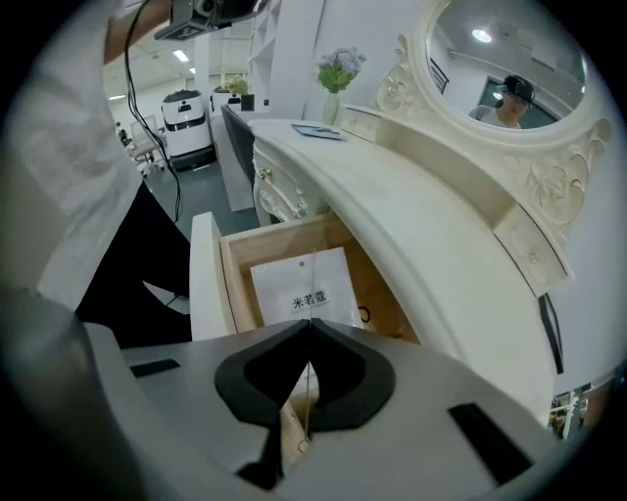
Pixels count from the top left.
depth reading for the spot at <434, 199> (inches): 7.4
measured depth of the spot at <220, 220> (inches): 48.3
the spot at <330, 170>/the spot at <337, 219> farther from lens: spot at <337, 219>
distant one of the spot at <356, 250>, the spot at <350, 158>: spot at <356, 250>
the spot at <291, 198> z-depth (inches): 11.4
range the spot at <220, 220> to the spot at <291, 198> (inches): 49.6
